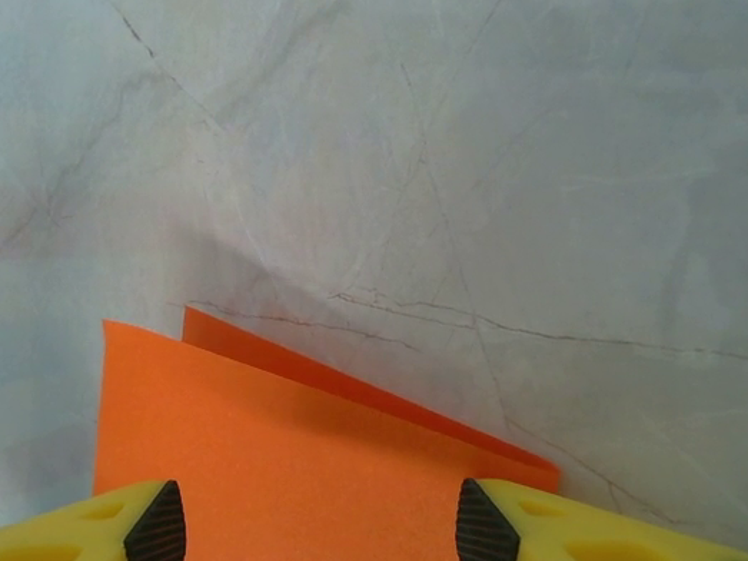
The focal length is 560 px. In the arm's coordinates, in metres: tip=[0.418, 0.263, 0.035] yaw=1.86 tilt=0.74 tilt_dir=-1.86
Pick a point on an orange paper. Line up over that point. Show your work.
Orange paper: pixel (319, 495)
Going straight down, the gripper lands at: (383, 470)
Error right in the picture ≈ -0.016 m
Error up in the picture ≈ -0.009 m
Picture right, in the arm's axes = (cos(yaw), sin(yaw)) = (cos(1.86), sin(1.86)) = (-0.285, 0.958)
Picture up, in the arm's axes = (-sin(yaw), cos(yaw)) = (-0.958, -0.285)
Move = error right × picture right + error up × picture up = -0.016 × (-0.285, 0.958) + (-0.009) × (-0.958, -0.285) = (0.013, -0.013) m
New position = tip + move = (0.418, 0.263) + (0.013, -0.013) = (0.431, 0.250) m
Length of the move = √(0.013² + (-0.013)²) = 0.018 m
Already lined up (within 0.02 m)? 0.018 < 0.02, so yes
